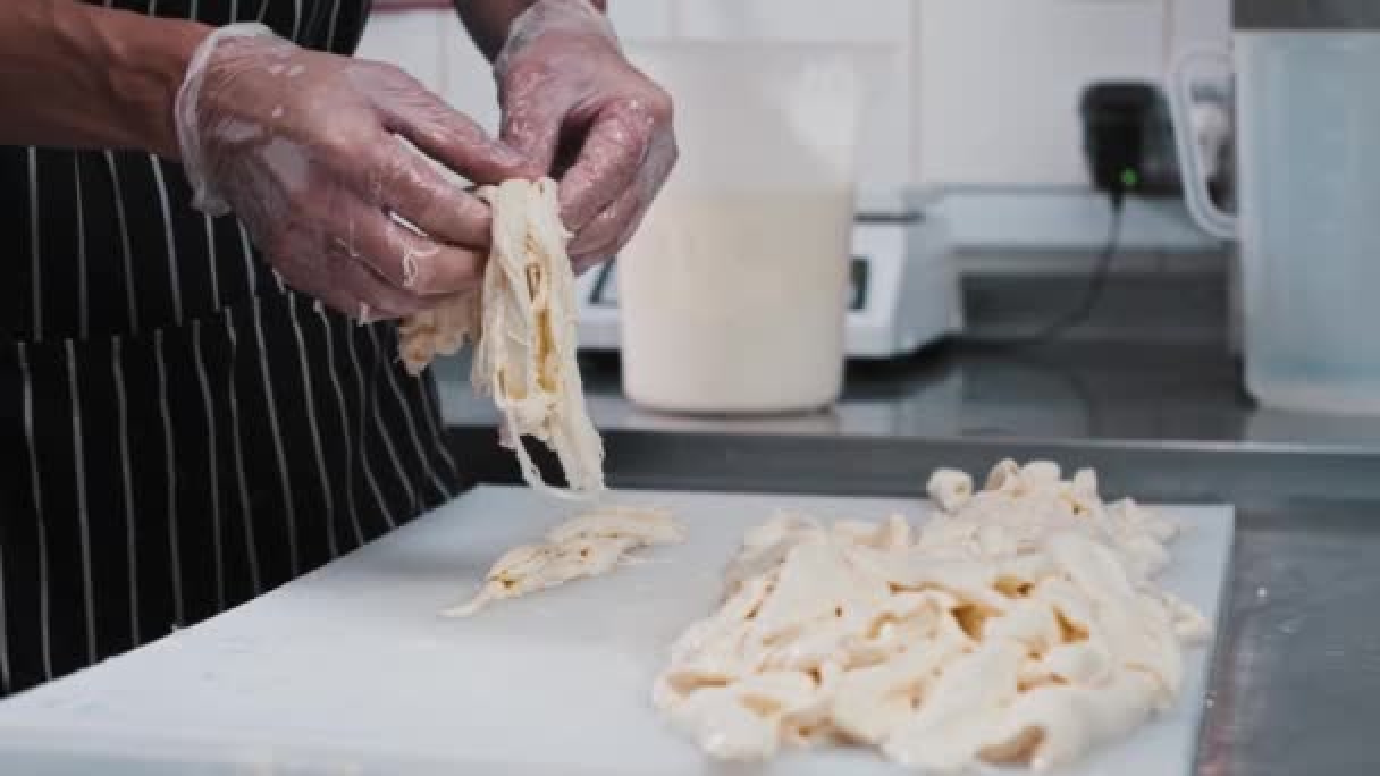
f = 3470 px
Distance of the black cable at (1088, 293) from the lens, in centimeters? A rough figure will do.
238 cm
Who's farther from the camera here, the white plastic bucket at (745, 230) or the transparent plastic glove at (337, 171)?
the white plastic bucket
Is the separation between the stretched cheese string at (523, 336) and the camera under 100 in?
yes
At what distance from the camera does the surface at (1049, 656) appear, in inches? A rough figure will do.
57 in
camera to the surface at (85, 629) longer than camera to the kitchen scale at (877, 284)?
no
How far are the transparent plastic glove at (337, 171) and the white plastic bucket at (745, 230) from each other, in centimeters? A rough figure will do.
51 cm
